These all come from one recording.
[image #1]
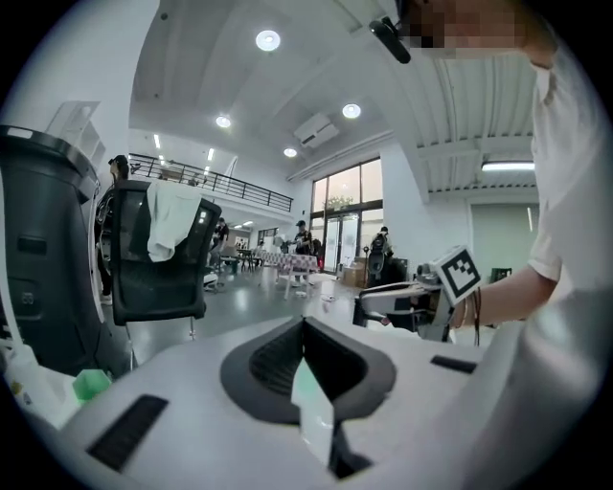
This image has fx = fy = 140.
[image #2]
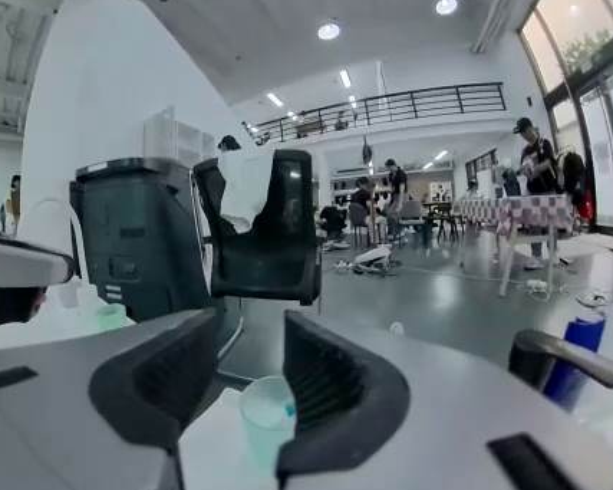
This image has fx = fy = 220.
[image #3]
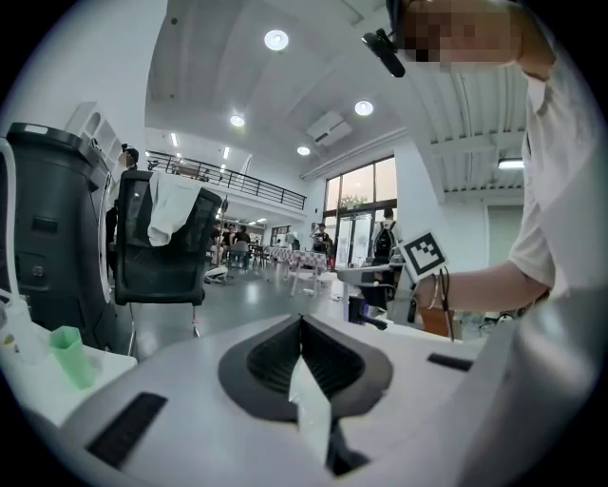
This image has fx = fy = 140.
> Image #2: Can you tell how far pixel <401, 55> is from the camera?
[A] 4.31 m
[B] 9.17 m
A
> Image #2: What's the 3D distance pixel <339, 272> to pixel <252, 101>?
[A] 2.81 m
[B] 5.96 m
B
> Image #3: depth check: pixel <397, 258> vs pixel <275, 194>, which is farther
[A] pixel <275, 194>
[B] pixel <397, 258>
A
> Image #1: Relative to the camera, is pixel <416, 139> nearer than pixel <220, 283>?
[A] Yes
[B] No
A
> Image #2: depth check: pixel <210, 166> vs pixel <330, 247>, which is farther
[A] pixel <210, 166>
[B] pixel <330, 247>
B
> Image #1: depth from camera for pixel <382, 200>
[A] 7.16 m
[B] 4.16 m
B
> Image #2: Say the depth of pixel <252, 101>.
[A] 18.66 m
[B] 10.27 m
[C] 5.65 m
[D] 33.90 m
C
